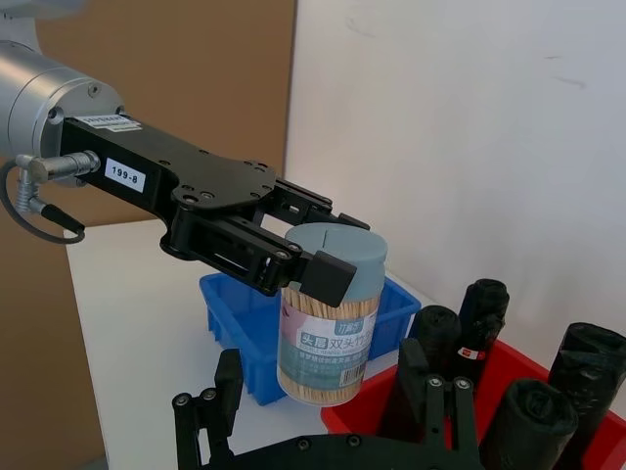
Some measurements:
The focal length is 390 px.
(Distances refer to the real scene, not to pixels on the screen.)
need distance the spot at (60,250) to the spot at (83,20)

400 mm

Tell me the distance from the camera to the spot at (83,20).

623 mm

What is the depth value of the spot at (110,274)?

596 mm

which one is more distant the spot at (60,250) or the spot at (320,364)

the spot at (60,250)

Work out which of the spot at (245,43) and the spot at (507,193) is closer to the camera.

the spot at (507,193)

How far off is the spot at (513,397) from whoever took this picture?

244 mm

